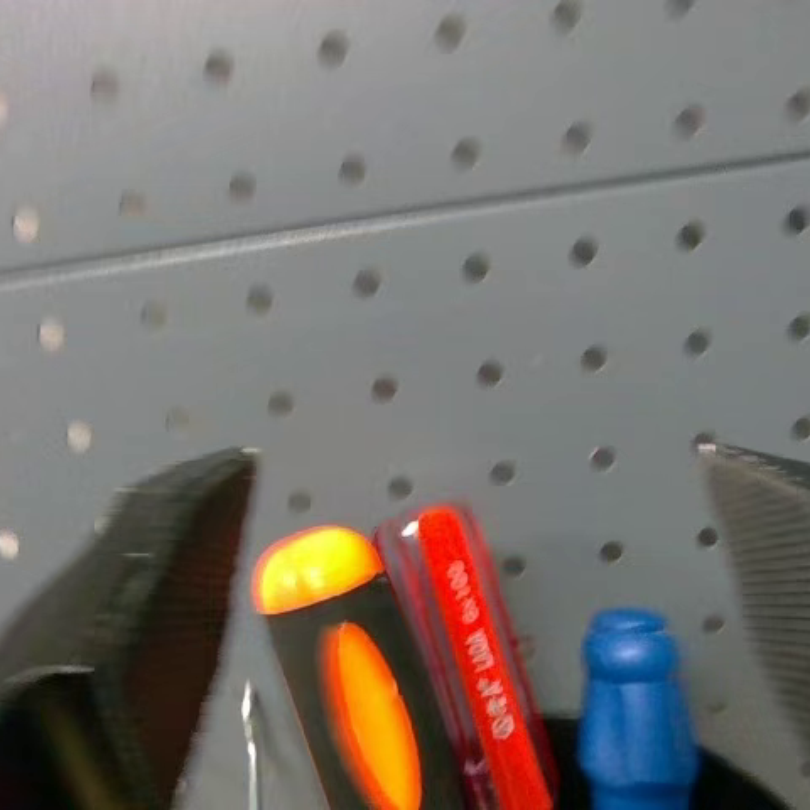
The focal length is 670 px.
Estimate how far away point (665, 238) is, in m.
0.156
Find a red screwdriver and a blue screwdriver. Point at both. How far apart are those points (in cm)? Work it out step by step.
Red screwdriver: pixel (469, 648), depth: about 13.2 cm
Blue screwdriver: pixel (628, 701), depth: about 11.8 cm
Gap across the image: about 2.8 cm
Depth gap = 13.2 - 11.8 = 1.4 cm
Total distance = sqrt(gap across the image^2 + depth gap^2) = sqrt(2.8^2 + 1.4^2) = 3.1 cm
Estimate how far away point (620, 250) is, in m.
0.157
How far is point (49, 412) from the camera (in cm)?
16.4
